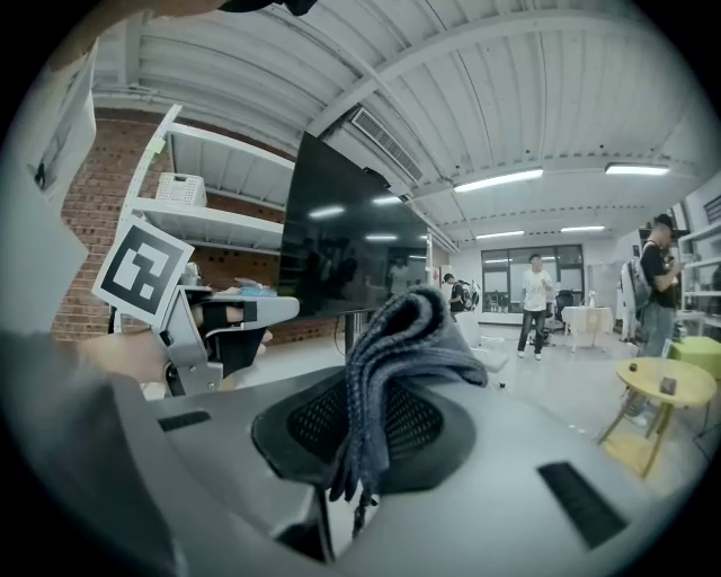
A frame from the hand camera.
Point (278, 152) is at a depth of 4.6 ft.
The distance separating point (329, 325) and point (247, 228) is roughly 4.5 ft.
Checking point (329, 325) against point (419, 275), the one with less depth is point (419, 275).
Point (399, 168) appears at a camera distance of 6.1 ft.
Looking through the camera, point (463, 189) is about 6.2 ft away.
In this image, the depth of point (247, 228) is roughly 2.4 ft.
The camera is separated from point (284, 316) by 0.5 ft.
